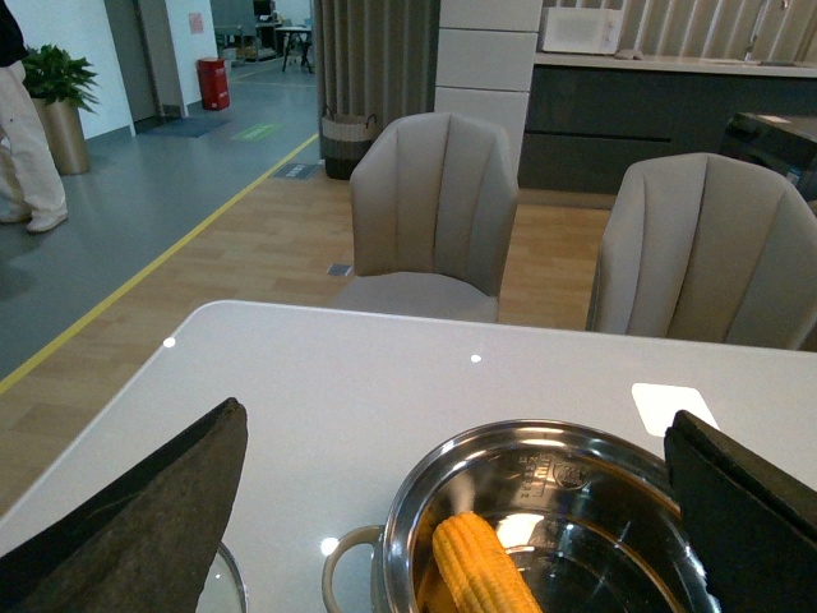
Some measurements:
Prompt: Would the hand remain short of the pot near <421, 511> following a 80 mm forward move along its axis? Write 1 for yes and 0 for no.
Response: 1

Prompt: If the end effector wanted to touch the corn near <484, 567>, how should it shift along each of its own axes?
Response: Right: 43 mm, down: 251 mm, forward: 134 mm.

Prompt: how much up/down does the arm need to go, in the gripper's frame, to face the pot near <421, 511> straight on
Response: Down: 217 mm.

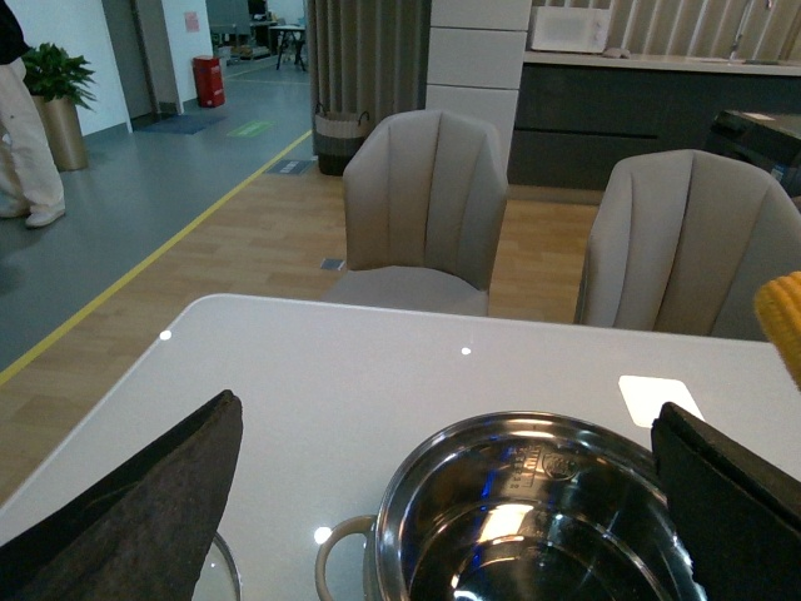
Prompt: Would the hand remain short of the pot near <526, 513> following a 90 mm forward move along its axis? Write 1 for yes and 0 for no.
Response: 1

Prompt: how much up/down does the arm need to go, in the gripper's frame, to face the pot near <526, 513> straight on
Response: Down: 277 mm.

